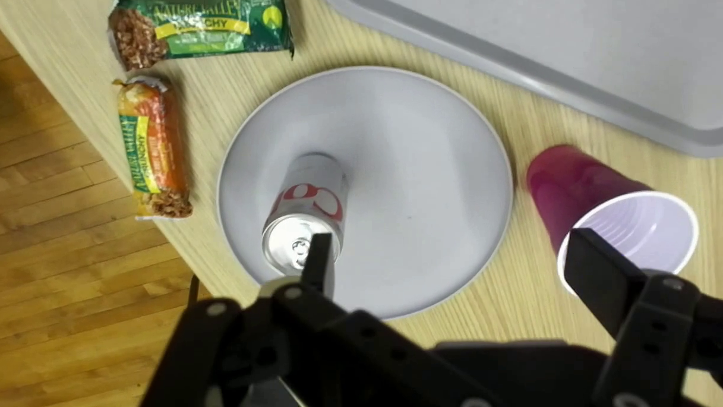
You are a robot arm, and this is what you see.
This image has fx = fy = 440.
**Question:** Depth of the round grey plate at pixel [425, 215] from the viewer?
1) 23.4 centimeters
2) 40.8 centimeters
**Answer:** 2)

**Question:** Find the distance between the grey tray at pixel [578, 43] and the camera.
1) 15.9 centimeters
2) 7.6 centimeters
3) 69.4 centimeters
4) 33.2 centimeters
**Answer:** 4)

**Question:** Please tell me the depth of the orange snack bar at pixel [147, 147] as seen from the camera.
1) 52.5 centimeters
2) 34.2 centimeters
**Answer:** 2)

